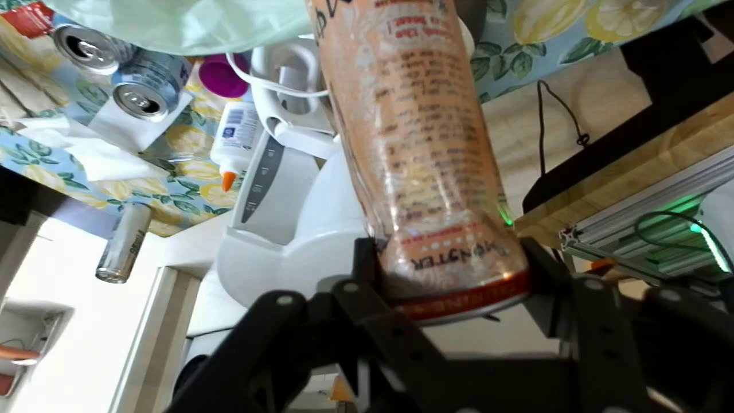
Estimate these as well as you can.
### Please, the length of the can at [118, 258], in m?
Somewhere around 0.155 m.

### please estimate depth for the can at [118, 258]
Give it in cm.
Close to 78.9 cm.

